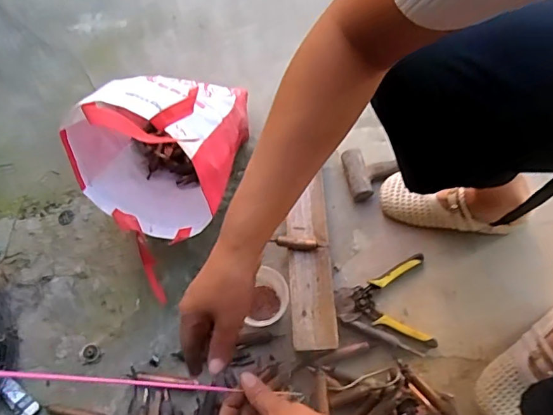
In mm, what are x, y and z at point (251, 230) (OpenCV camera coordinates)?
(-22, 20, 407)

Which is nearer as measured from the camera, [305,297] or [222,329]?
[222,329]

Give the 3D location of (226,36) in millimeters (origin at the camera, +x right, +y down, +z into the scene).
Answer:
(-116, -391, 1055)

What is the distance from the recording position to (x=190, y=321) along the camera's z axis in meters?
0.428

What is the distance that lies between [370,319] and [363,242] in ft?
0.448

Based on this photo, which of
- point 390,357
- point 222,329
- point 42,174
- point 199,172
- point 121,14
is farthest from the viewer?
point 121,14

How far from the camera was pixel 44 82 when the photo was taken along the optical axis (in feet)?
3.339

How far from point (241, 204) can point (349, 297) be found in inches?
17.84

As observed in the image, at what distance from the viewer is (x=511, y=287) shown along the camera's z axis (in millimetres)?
811

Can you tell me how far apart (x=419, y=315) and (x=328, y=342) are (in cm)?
16.8

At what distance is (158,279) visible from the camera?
2.647 feet

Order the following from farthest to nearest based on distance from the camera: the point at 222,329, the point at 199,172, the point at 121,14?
1. the point at 121,14
2. the point at 199,172
3. the point at 222,329

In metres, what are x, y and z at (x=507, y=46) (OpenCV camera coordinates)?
(0.211, -0.148, 0.431)

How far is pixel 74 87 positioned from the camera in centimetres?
101.6

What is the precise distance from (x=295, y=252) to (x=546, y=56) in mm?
458

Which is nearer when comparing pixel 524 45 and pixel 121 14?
pixel 524 45

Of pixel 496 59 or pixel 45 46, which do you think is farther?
pixel 45 46

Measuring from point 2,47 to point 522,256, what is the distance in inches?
45.41

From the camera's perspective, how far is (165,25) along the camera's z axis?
3.438 feet

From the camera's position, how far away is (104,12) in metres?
1.094

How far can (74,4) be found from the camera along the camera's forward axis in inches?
42.58

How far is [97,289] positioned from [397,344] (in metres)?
0.528

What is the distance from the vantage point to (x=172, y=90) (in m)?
0.749
